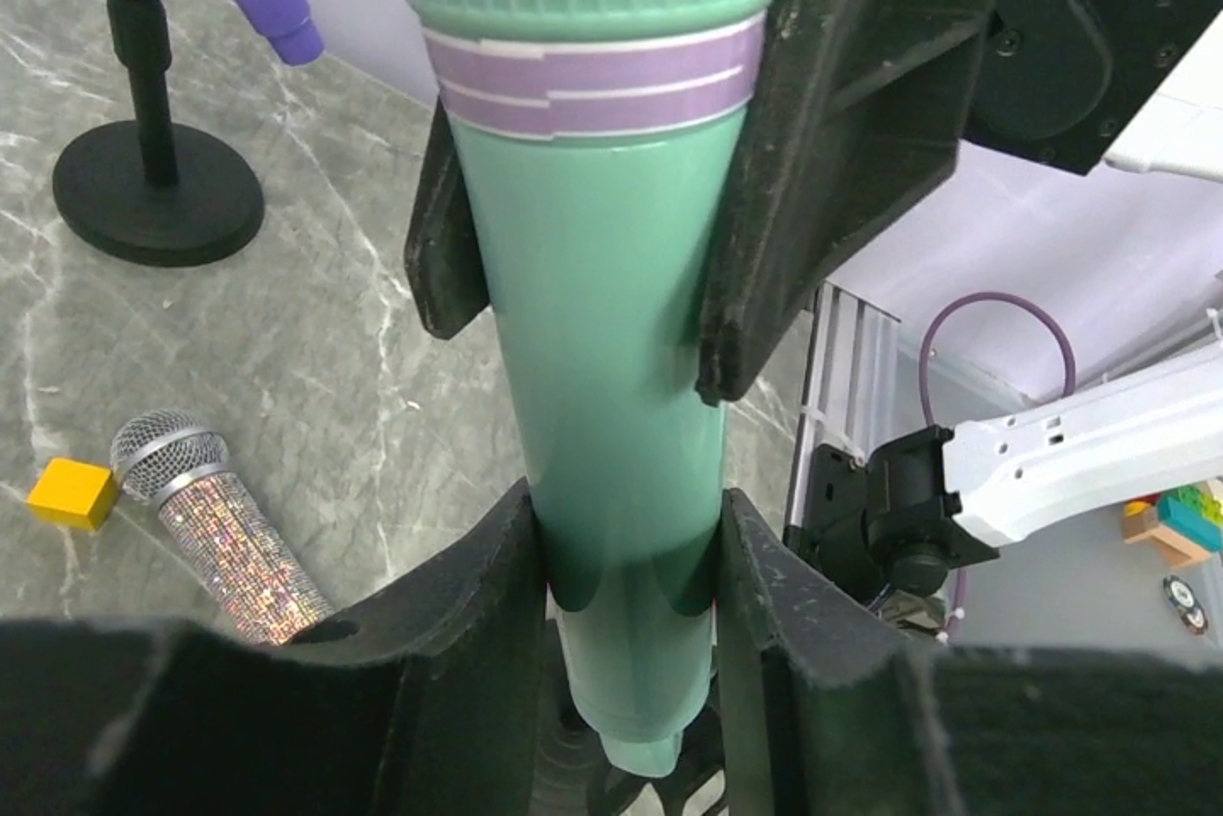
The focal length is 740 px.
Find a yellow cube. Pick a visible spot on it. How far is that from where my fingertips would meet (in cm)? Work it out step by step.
Where the fingertips would meet: at (640, 499), depth ≈ 14.9 cm
Yellow cube: at (75, 492), depth ≈ 34.9 cm
Forward = object depth - fingertip depth = 34.9 - 14.9 = 20.0 cm
Right of the fingertips ≈ -28.1 cm
Down from the fingertips ≈ 2.1 cm
Distance = √(forward² + right² + down²) = √(20.0² + (-28.1)² + 2.1²) = 34.6 cm
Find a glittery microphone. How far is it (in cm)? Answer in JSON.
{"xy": [175, 475], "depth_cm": 35.5}
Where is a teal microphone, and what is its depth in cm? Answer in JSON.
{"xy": [595, 85], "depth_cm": 6.9}
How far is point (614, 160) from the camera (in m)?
0.074
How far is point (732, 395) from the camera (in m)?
0.087
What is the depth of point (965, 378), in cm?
74.7
